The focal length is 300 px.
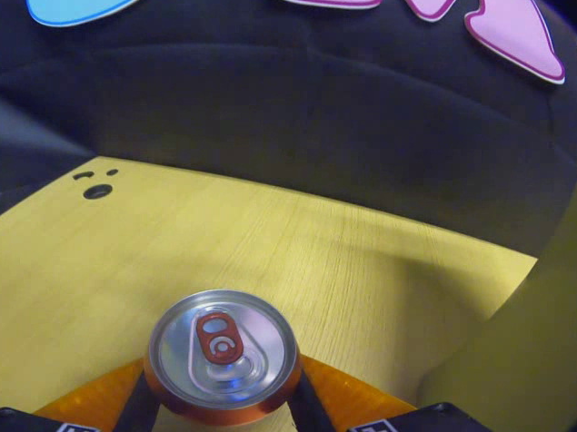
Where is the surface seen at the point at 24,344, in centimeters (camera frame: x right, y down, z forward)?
(-26.0, 14.8, 17.7)

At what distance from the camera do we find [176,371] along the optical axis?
0.257ft

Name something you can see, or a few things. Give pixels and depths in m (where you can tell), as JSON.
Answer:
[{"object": "can", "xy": [223, 352], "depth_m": 0.085}, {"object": "wall", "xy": [274, 121], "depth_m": 0.381}, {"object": "bin", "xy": [565, 311]}]

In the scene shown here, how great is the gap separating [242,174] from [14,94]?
0.549 metres

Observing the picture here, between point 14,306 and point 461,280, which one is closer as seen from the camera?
point 14,306

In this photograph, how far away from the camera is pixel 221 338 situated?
89mm

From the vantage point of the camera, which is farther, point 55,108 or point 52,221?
point 55,108

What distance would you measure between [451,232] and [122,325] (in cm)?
50.1

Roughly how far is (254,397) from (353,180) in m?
0.391

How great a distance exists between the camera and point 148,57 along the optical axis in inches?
12.40

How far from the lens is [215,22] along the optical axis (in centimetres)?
26.8

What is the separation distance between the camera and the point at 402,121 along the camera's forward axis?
32.8 cm

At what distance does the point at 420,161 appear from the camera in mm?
370

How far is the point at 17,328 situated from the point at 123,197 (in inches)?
11.69

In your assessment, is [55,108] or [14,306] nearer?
[14,306]

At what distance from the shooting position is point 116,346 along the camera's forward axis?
21.1 centimetres

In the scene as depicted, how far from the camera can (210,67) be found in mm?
325

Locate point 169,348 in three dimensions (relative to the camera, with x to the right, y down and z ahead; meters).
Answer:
(-0.038, 0.051, 0.084)
